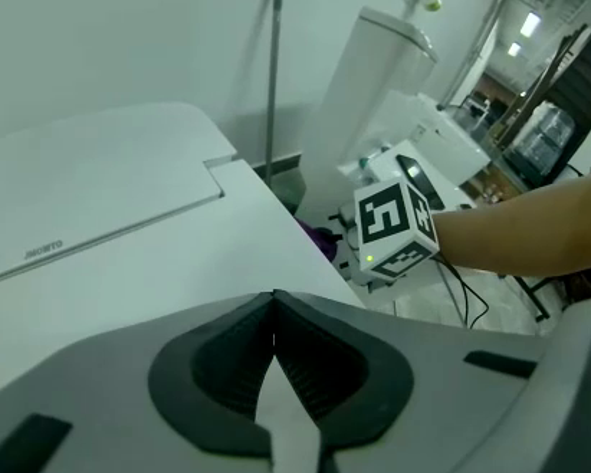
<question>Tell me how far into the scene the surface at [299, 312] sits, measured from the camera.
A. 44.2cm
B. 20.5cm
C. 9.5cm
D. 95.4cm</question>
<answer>C. 9.5cm</answer>
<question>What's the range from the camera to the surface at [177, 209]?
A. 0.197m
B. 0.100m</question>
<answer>A. 0.197m</answer>
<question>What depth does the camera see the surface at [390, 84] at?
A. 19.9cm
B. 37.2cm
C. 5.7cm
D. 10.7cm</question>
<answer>B. 37.2cm</answer>
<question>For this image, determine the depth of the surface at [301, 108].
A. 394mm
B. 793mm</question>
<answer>B. 793mm</answer>
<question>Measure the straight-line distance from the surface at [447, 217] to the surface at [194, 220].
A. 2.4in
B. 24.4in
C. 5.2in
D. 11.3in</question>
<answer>D. 11.3in</answer>
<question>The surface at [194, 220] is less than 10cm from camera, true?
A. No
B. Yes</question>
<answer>A. No</answer>
